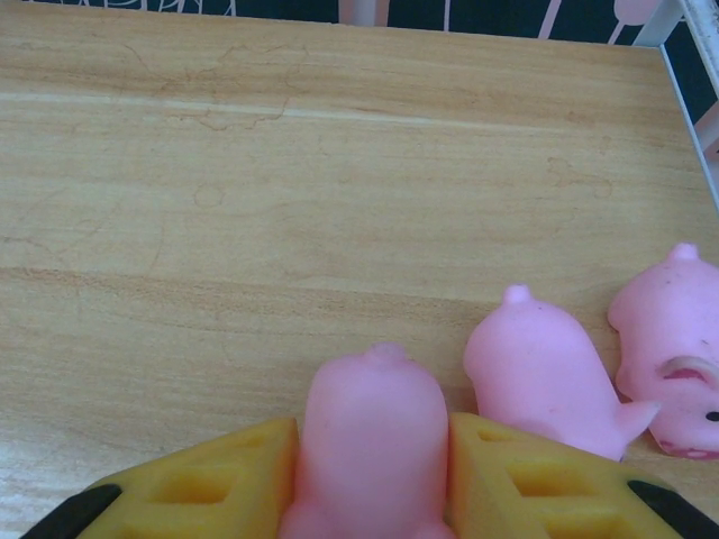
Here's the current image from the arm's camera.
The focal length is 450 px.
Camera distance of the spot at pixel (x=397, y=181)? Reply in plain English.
From the lens, the spot at pixel (x=397, y=181) is about 148 millimeters away.

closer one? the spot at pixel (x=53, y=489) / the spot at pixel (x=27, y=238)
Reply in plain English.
For the spot at pixel (x=53, y=489) versus the spot at pixel (x=27, y=238), closer to the camera is the spot at pixel (x=53, y=489).

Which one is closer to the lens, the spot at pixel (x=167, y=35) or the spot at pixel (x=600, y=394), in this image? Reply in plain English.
Looking at the spot at pixel (x=167, y=35) and the spot at pixel (x=600, y=394), what sits nearer the lens is the spot at pixel (x=600, y=394).

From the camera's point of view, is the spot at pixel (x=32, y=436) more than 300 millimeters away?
No.

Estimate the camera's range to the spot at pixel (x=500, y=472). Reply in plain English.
From the lens, the spot at pixel (x=500, y=472) is about 65 millimeters away.

